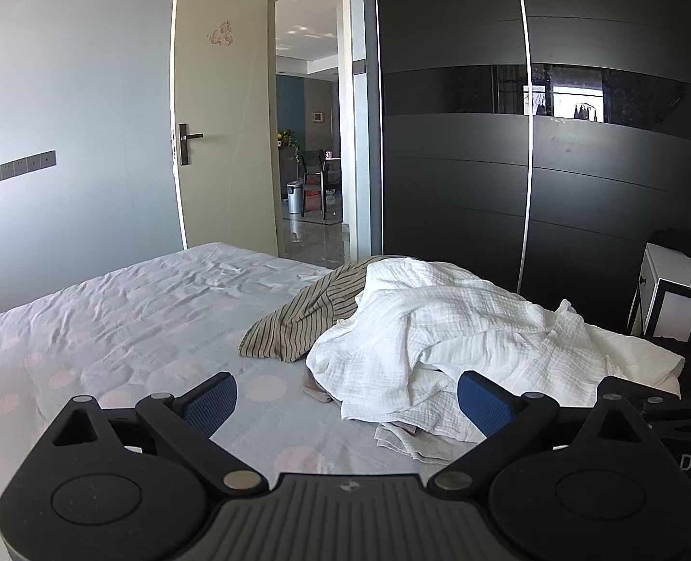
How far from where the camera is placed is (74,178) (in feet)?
5.00

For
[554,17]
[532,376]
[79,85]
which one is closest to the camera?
[532,376]

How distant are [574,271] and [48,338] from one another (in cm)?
198.8

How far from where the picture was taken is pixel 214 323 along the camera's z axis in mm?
786

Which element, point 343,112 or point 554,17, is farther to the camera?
point 343,112

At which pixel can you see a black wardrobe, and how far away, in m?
[539, 161], 1.384 m

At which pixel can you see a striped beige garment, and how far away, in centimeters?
(299, 315), 69.9 centimeters

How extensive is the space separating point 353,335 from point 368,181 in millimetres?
1553

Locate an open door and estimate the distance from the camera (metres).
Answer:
(222, 113), 2.045 metres

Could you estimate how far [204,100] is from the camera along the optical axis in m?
1.92

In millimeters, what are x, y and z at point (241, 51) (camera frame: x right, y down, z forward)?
(-709, -1567, 2018)

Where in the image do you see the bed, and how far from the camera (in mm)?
[121, 315], 830 mm

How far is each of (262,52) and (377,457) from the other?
8.627 feet

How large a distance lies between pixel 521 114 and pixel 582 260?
2.356 ft

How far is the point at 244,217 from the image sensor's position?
2370 millimetres

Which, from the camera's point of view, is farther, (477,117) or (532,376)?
(477,117)

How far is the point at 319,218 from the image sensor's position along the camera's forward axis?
4372 millimetres

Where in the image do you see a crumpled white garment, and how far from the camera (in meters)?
(448, 334), 0.495 meters

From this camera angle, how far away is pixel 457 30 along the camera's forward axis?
1.41 meters

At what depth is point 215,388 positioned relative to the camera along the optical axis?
117 millimetres

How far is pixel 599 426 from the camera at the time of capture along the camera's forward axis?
0.07 m

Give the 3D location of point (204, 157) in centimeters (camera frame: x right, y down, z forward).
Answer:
(-87.9, -77.2, 203.2)
